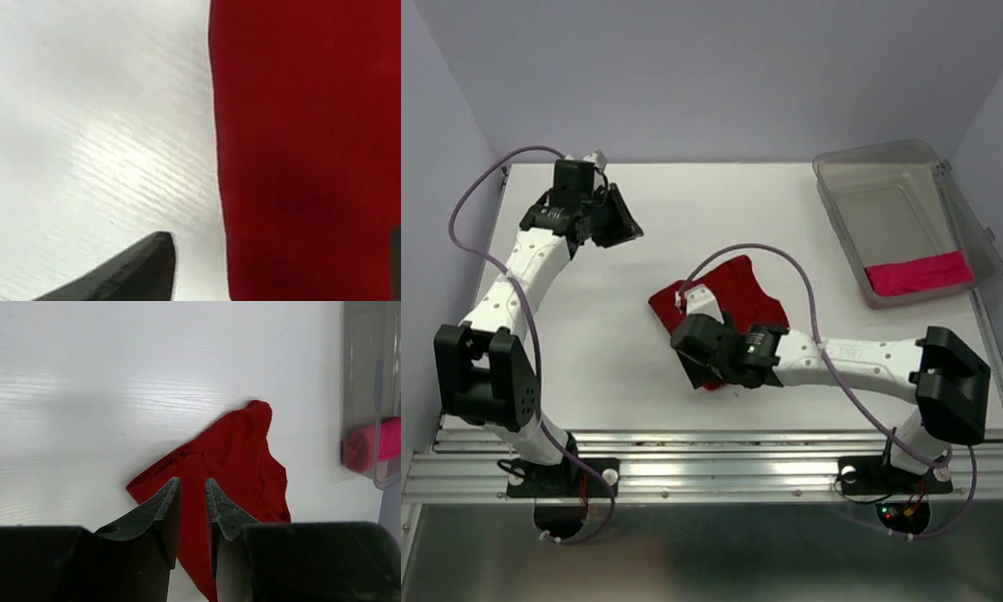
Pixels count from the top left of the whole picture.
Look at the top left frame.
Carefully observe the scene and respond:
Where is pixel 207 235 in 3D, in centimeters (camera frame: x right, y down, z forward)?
(0.4, 3.8, 24.6)

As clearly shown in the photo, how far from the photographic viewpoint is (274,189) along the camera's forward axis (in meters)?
0.206

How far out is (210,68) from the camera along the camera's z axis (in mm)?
235

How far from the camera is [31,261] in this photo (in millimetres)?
260

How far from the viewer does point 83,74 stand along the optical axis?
0.802 feet

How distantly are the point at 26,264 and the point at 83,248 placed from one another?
27mm

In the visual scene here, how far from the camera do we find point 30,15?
0.803 ft

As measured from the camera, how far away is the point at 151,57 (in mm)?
239

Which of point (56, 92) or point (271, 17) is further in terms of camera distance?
point (56, 92)

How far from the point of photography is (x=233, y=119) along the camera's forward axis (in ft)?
0.681

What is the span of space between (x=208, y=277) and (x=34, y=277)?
0.078 metres

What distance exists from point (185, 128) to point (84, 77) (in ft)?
0.153

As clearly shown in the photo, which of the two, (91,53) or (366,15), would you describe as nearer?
(366,15)

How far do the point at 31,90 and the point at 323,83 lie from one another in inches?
4.95

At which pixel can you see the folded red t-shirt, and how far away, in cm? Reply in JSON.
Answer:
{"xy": [368, 42], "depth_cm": 19.0}

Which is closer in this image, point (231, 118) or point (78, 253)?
point (231, 118)

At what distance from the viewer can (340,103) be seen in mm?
195

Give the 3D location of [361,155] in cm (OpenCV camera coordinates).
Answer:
(5.9, 0.2, 19.7)
